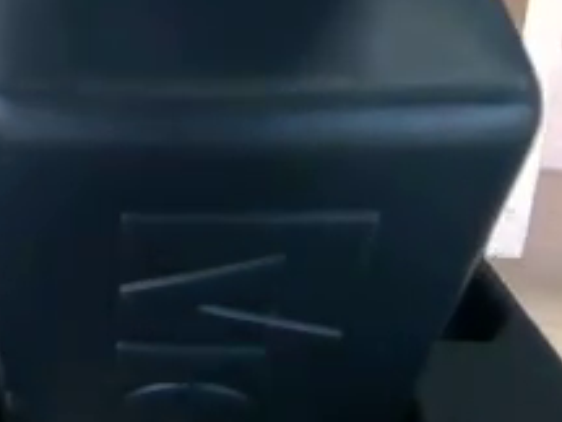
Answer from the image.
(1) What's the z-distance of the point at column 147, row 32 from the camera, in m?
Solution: 0.054 metres
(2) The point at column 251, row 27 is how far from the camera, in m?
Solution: 0.056 metres
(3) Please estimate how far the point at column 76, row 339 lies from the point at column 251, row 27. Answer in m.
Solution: 0.028 metres
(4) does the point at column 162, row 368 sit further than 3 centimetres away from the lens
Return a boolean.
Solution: true
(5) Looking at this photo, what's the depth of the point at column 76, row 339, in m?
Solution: 0.066 metres
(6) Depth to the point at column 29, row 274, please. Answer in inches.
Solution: 2.3 inches
